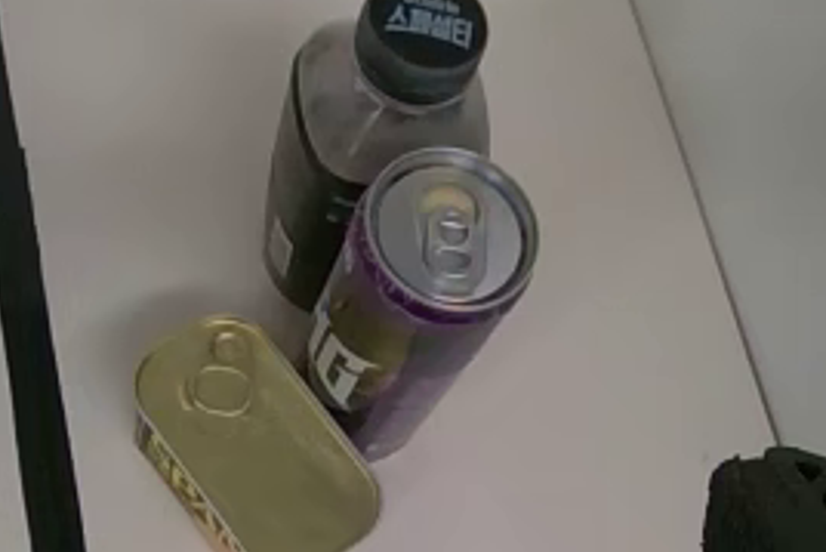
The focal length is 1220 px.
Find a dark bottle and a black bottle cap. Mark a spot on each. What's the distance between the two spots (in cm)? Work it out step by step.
Dark bottle: at (383, 84), depth ≈ 37.7 cm
Black bottle cap: at (423, 26), depth ≈ 37.0 cm
Difference in the image plane ≈ 2.0 cm
Depth difference = 37.7 − 37.0 = 0.7 cm
Straight-line distance = √(difference in the image plane² + depth difference²) = √(2.0² + 0.7²) = 2.1 cm
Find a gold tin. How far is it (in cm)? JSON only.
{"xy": [238, 439], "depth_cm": 43.6}
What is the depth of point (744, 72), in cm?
53.1
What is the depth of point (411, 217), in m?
0.364
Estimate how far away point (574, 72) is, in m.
0.586
